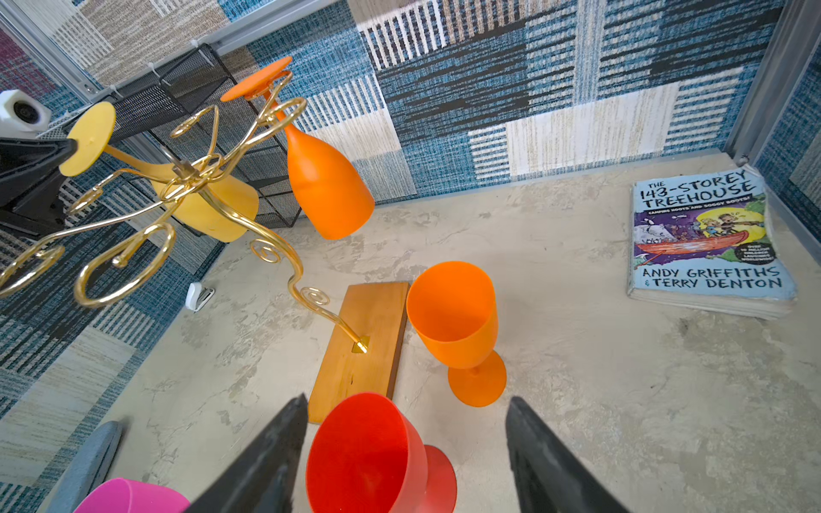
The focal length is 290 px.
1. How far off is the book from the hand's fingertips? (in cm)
43.1 cm
